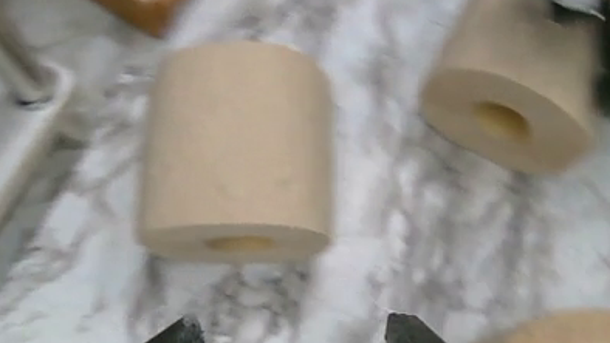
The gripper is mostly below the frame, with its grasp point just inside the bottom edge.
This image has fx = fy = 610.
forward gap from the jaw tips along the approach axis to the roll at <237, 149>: 168 millimeters
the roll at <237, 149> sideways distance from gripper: Left: 37 millimeters
